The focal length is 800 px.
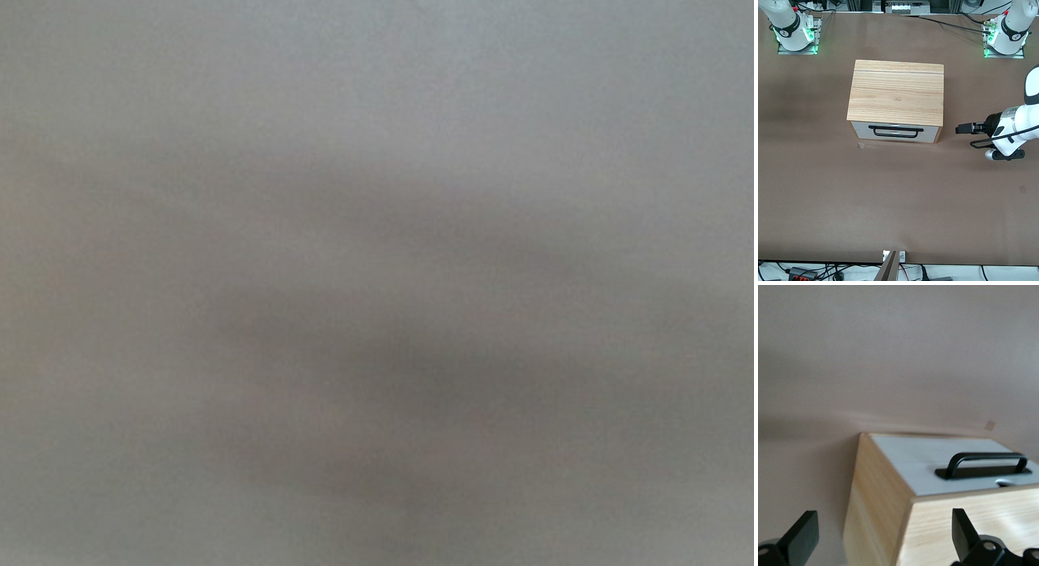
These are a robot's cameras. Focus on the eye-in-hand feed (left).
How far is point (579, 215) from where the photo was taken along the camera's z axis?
1.668 feet

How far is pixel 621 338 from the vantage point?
531 millimetres

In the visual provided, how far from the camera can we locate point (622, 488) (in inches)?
22.19

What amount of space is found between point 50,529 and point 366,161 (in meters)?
0.37

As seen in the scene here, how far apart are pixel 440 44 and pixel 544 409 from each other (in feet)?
0.82

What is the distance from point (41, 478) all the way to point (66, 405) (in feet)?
0.21

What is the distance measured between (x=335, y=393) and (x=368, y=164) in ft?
0.52

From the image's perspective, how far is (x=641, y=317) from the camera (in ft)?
1.73

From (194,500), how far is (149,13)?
33.5 centimetres

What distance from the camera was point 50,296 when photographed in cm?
53.4

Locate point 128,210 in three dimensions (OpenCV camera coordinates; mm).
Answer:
(-161, -47, 516)

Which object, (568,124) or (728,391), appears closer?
(568,124)

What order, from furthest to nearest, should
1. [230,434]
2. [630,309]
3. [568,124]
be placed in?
[230,434]
[630,309]
[568,124]

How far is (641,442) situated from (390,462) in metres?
0.17

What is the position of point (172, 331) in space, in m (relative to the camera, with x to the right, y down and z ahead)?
(-0.139, 0.033, 0.539)

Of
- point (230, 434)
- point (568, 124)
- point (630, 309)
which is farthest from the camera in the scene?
point (230, 434)

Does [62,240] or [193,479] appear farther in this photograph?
[193,479]

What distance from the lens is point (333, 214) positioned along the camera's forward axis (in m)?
0.51

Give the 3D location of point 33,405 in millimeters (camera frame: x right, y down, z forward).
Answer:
(-245, 88, 559)

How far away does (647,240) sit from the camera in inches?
20.17

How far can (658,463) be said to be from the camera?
0.56 m

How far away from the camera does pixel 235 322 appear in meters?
0.54

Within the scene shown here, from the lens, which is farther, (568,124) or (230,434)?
(230,434)
